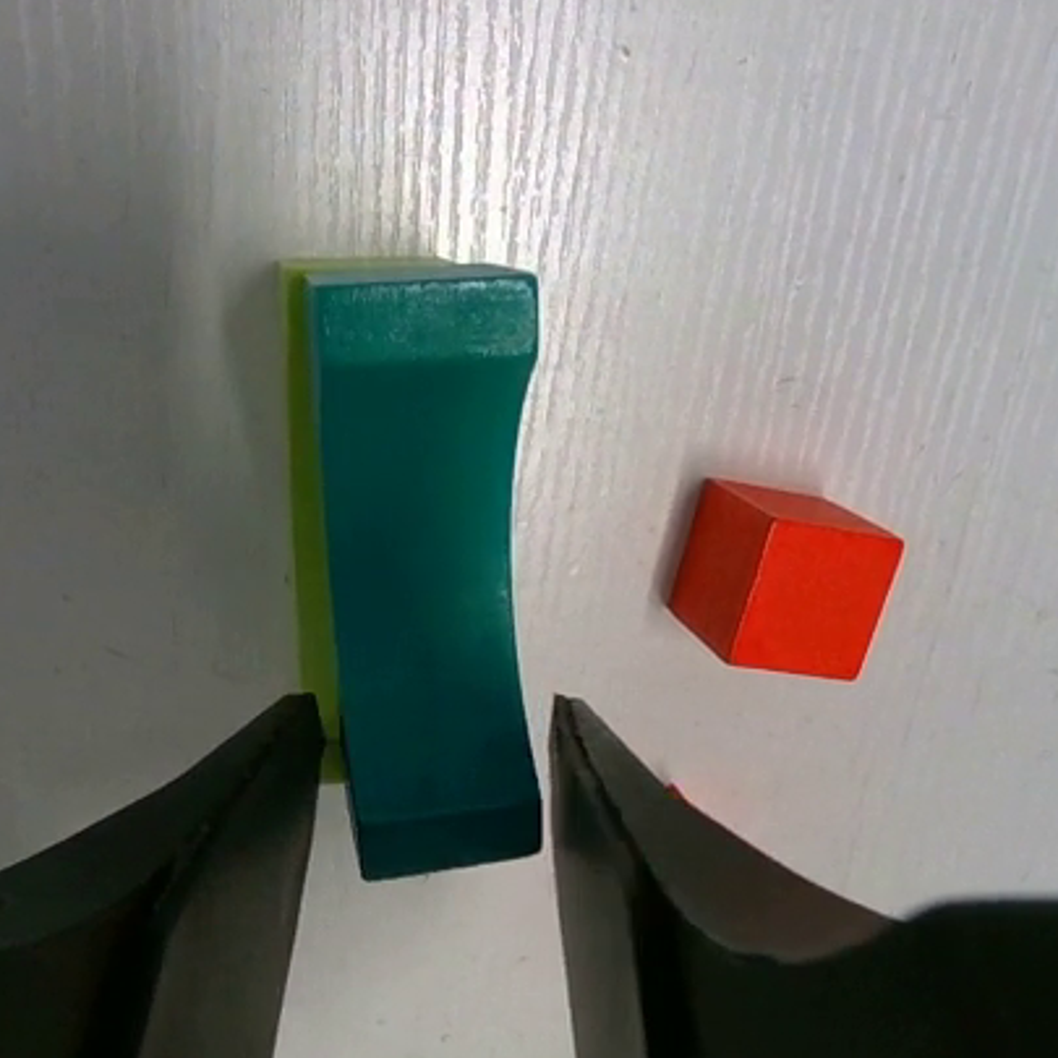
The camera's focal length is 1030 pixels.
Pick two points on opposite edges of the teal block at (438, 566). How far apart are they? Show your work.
True size ≈ 7.4 cm
Endpoints: (420, 271), (457, 865)
Size in the image = √((457 - 420)² + (865 - 271)²) = 595 px
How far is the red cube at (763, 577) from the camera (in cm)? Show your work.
True size ≈ 3.3 cm
Endpoints: (685, 554), (877, 612)
Size in the image = √((877 - 685)² + (612 - 554)²) = 201 px
Distance from the camera = focal length · true size / size in the image = 1030 · 3.3 / 201 = 16.9 cm
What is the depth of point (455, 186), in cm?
15.1
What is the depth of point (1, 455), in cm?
15.2
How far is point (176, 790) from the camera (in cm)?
10.5
